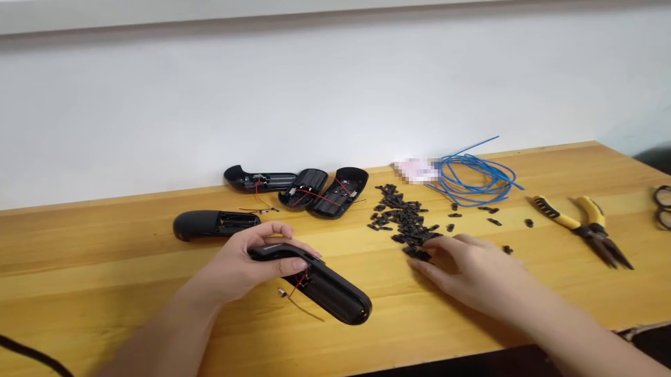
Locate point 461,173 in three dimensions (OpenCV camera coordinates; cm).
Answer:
(25.2, -3.8, 48.7)

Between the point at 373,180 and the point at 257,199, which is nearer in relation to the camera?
the point at 257,199

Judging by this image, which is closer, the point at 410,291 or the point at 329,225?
the point at 410,291

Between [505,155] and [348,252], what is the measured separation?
47.6 cm

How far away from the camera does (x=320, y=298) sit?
0.20 m

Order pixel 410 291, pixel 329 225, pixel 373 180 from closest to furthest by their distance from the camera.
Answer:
pixel 410 291 < pixel 329 225 < pixel 373 180

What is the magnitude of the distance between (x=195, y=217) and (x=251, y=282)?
194 millimetres

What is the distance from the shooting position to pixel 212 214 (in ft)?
1.03

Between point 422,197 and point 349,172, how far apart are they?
0.15m

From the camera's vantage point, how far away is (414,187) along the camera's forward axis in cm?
44.5

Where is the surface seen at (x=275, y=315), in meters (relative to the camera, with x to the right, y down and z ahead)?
(-0.073, 0.208, 0.242)

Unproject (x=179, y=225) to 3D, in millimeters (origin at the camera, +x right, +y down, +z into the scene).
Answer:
(-239, 74, 304)

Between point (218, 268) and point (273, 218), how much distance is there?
0.18m

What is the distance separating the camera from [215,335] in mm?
226

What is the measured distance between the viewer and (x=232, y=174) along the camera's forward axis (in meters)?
0.39

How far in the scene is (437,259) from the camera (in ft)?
1.06

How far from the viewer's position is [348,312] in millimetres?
185

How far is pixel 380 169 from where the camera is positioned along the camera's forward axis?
492mm

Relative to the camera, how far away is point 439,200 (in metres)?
0.42

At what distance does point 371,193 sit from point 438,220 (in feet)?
0.41

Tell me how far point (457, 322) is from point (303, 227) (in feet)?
0.83

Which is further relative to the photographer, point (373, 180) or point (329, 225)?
point (373, 180)

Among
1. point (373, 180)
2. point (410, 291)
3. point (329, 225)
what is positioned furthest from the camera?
point (373, 180)
